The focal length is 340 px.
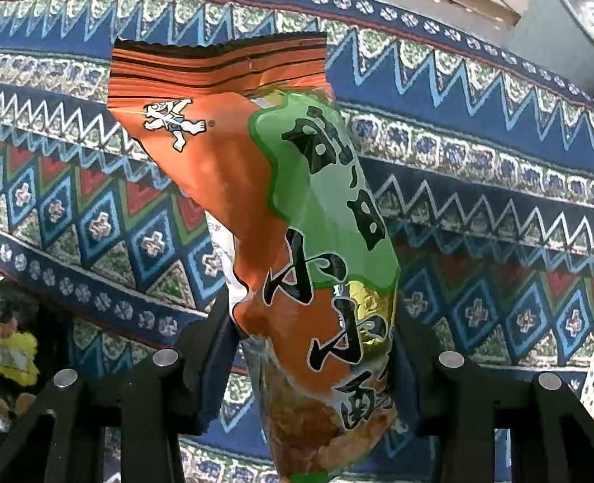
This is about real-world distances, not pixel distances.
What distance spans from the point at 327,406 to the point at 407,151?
14.2 centimetres

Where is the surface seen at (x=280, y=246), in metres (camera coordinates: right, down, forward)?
(-0.004, 0.001, 0.084)

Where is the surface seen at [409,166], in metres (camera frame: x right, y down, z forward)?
(0.061, -0.040, 0.177)

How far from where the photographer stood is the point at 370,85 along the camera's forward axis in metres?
0.178

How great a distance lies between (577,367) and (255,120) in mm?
222

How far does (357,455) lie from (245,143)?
0.329ft

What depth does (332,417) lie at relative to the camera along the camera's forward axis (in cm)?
8.9

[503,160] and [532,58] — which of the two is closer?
[503,160]

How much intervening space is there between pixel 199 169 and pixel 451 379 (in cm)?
7.7

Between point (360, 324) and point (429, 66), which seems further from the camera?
point (429, 66)

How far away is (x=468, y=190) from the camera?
17.4 cm

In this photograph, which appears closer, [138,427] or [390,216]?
[138,427]

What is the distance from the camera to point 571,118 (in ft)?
0.538

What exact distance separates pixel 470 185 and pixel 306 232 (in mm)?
133

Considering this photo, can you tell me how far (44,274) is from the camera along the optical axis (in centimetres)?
17.2

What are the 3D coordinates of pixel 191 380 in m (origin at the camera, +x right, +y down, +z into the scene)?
(-0.025, 0.033, 0.074)

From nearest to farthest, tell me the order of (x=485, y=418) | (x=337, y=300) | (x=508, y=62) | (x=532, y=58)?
(x=485, y=418) < (x=337, y=300) < (x=508, y=62) < (x=532, y=58)

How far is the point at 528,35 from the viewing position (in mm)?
444

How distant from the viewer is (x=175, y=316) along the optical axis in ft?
0.574

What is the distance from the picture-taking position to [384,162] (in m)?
0.178

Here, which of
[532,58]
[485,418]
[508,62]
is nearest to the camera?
[485,418]

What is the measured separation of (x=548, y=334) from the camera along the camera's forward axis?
0.518 ft

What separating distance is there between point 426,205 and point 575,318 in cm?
12.1
